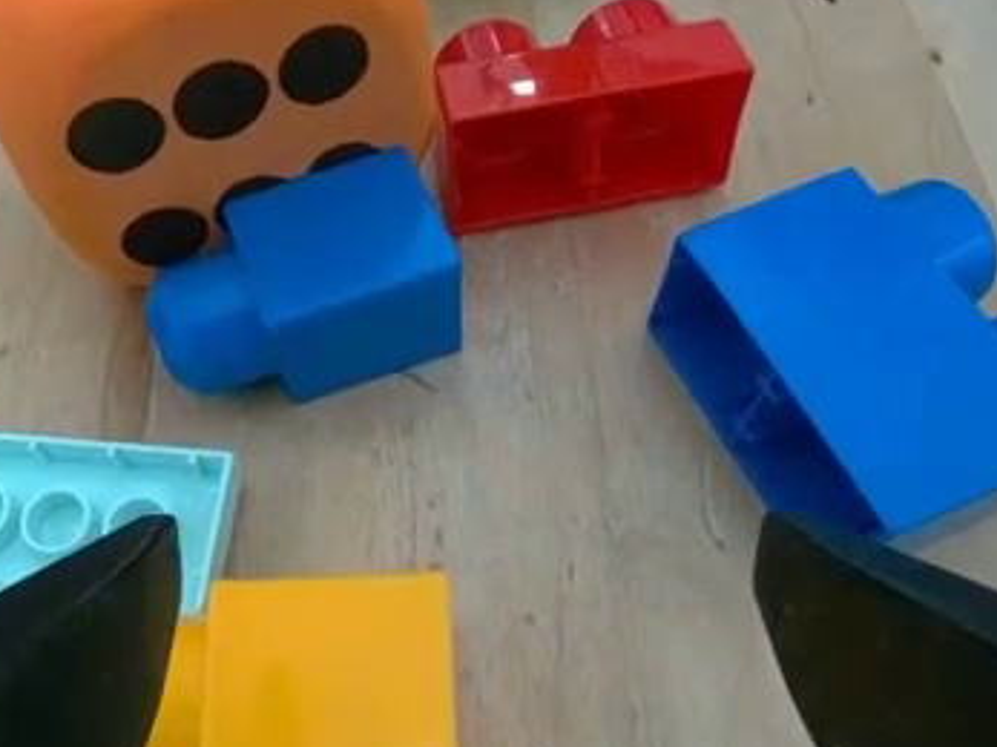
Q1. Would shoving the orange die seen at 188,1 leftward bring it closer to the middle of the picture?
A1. No

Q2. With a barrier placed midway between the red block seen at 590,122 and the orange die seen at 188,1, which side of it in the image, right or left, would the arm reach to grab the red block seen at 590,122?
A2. Right

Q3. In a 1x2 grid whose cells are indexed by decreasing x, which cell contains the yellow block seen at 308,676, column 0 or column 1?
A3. Column 1

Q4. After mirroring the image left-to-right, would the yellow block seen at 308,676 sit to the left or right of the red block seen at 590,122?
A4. Right

